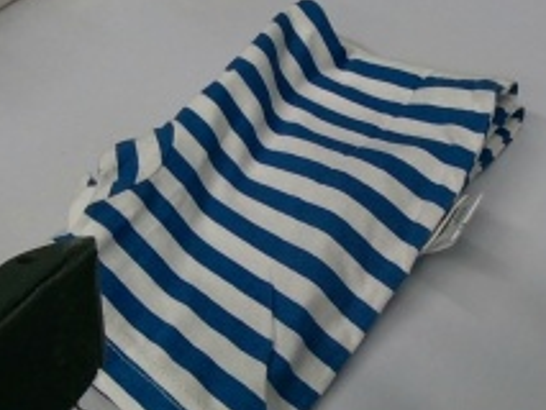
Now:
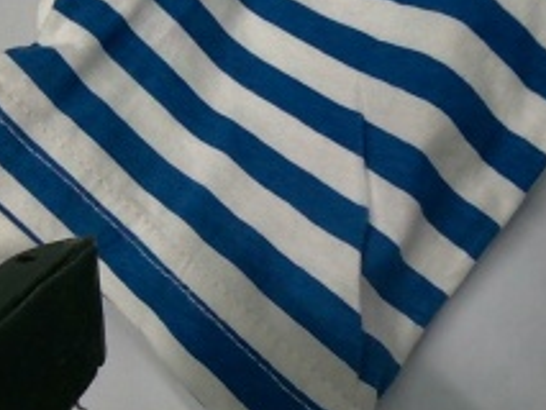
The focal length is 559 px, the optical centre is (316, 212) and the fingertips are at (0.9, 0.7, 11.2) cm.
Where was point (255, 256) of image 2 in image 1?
[204, 369]
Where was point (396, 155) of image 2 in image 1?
[290, 310]
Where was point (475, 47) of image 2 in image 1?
[336, 249]
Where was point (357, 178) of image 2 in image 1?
[267, 322]
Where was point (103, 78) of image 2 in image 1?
[112, 257]
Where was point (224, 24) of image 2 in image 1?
[190, 225]
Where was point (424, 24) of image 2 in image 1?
[309, 233]
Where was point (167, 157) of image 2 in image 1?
[150, 307]
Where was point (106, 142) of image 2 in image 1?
[112, 297]
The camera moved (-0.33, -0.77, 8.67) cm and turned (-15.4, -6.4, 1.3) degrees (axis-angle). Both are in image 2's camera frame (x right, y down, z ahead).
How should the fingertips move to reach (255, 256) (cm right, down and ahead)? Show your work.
In image 1: (204, 369)
Lens distortion: small
Without the rotation = (204, 369) rotated by (15.4, 6.4, -1.3) degrees = (273, 215)
Parallax in y = 215 − 256 = -41 px
Pixels from centre = 215 − 212 = 3 px
Depth = (focal length × move down − pixels from centre × move ahead) / parallax = (559 × (-0.77) − 3 × 8.67) / (-41) = (-430.43 − 26.01) / (-41) = -456.44 / (-41) = 11.1 cm
Right of the camera = (x − centre x) × depth / focal length = (255 − 316) × 11.1 / 559 = -1.2 cm
Down from the camera = (y − centre y) × depth / focal length = (256 − 212) × 11.1 / 559 = 0.9 cm
Offset = (right, down, depth) − fingertips = (-1.2, 0.9, 11.1) − (0.9, 0.7, 11.2) = (-2.1, 0.2, -0.1) cm
Would the fingertips close on that exact spot? maybe
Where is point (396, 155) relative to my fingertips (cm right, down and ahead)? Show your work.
In image 1: (290, 310)
Lens distortion: small
Without the rotation = (290, 310) rotated by (15.4, 6.4, -1.3) degrees = (353, 158)
Parallax in x = 353 − 396 = -43 px
Pixels from centre = 353 − 316 = 37 px
Depth = (focal length × move right − pixels from centre × move ahead) / parallax = (559 × (-0.33) − 37 × 8.67) / (-43) = (-184.47 − 320.79) / (-43) = -505.26 / (-43) = 11.8 cm
Right of the camera = (x − centre x) × depth / focal length = (396 − 316) × 11.8 / 559 = 1.7 cm
Down from the camera = (y − centre y) × depth / focal length = (155 − 212) × 11.8 / 559 = -1.2 cm
Offset = (right, down, depth) − fingertips = (1.7, -1.2, 11.8) − (0.9, 0.7, 11.2) = (0.8, -1.9, 0.6) cm
Would the fingertips close on that exact spot? maybe
